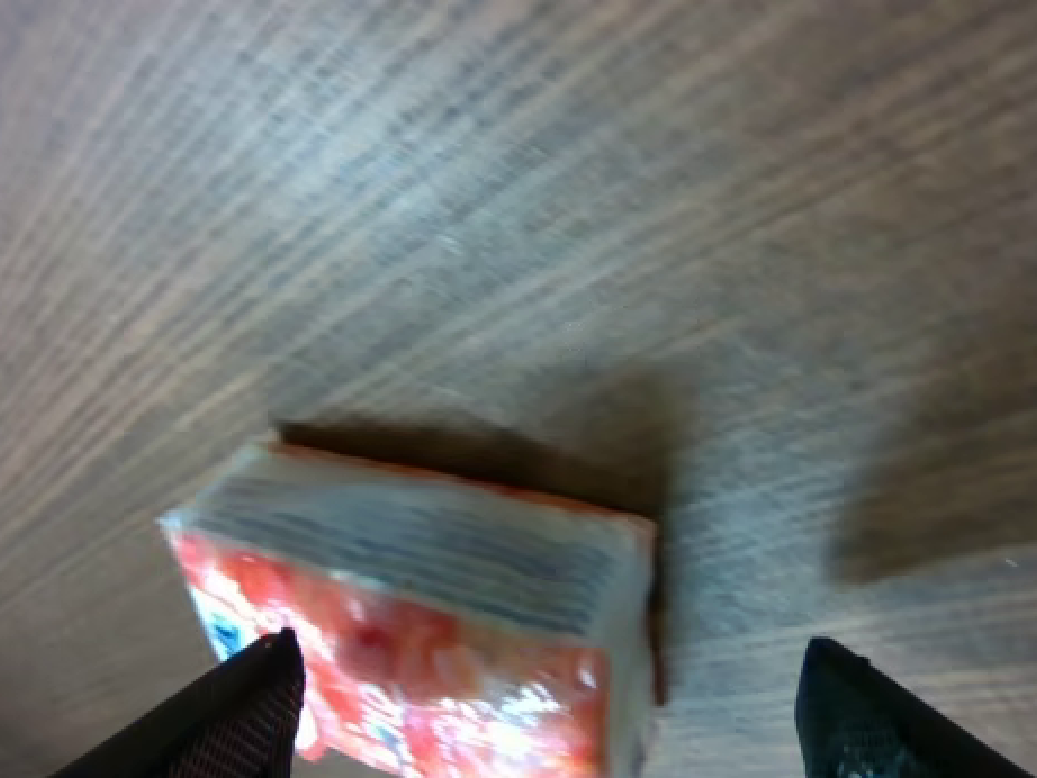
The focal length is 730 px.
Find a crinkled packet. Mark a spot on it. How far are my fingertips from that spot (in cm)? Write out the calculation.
Where the fingertips would meet: pixel (547, 670), depth ~ 9.5 cm
Crinkled packet: pixel (457, 587), depth ~ 9.2 cm
Ahead = object depth - fingertip depth = 9.2 - 9.5 = -0.3 cm
Right of the fingertips ~ -1.1 cm
Down from the fingertips ~ -1.1 cm
Straight-line distance = sqrt(ahead**2 + right**2 + down**2) = sqrt((-0.3)**2 + (-1.1)**2 + (-1.1)**2) = 1.6 cm
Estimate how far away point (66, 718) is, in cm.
26.2
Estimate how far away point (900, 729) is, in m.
0.068
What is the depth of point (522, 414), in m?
0.108
